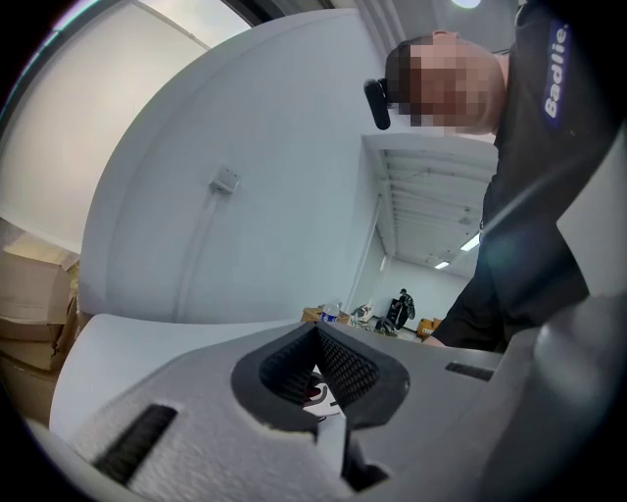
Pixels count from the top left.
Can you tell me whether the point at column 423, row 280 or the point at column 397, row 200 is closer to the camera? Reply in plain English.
Should be the point at column 397, row 200.
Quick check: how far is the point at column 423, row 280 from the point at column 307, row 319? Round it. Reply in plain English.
452 cm or so.
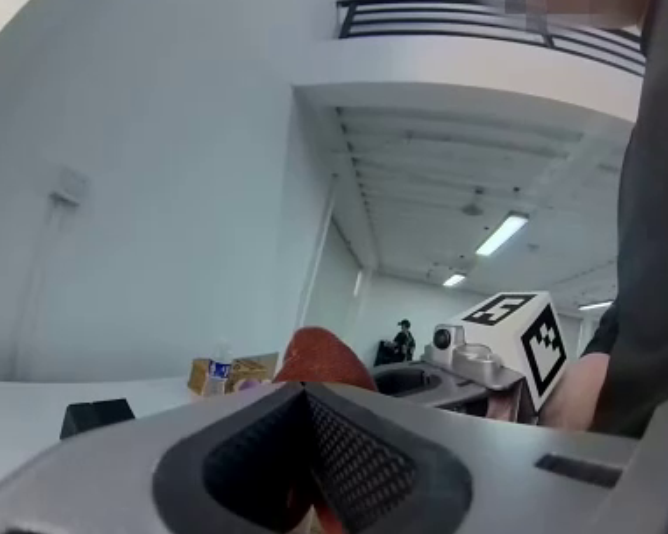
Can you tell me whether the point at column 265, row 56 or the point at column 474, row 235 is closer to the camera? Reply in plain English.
Should be the point at column 265, row 56.
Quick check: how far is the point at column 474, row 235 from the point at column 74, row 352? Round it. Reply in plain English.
340 cm or so.
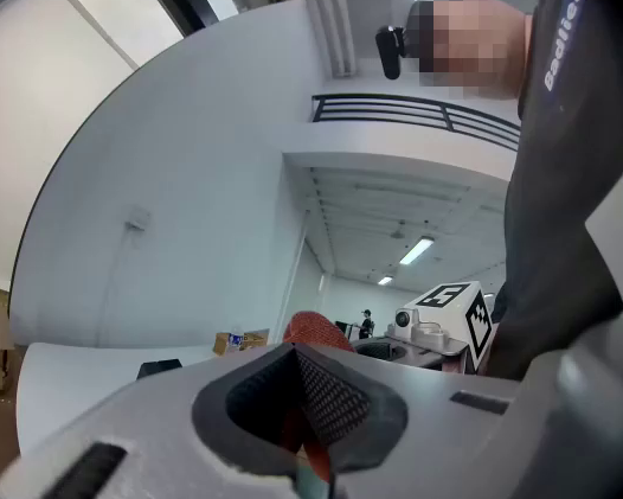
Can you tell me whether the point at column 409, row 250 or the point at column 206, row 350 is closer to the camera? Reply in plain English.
Should be the point at column 206, row 350.
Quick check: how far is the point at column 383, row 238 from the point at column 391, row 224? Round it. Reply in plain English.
44 cm or so.
